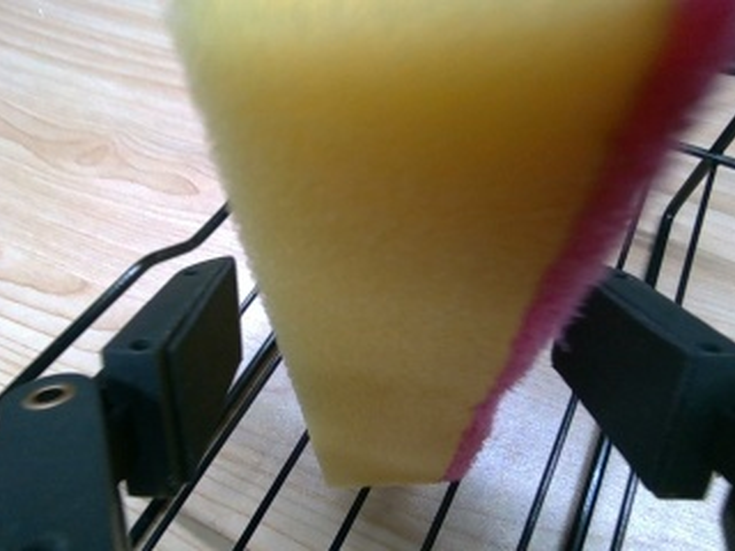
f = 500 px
How far from the camera would you say pixel (99, 423) is? Reply in plain English.
The camera is 5.9 cm from pixel (99, 423).

Please tell me the depth of pixel (35, 492) as seen from the camera. Reply in plain English.
Its depth is about 4.9 cm.

If I'm looking through this camera, how far away is pixel (550, 485)? Reply in plain English.
Estimated at 14.4 cm.

Looking at this photo, what's the depth of pixel (99, 150)? Reply in plain English.
Depth: 22.8 cm.

depth of pixel (249, 407)
Reply in plain English.
Around 15.9 cm.

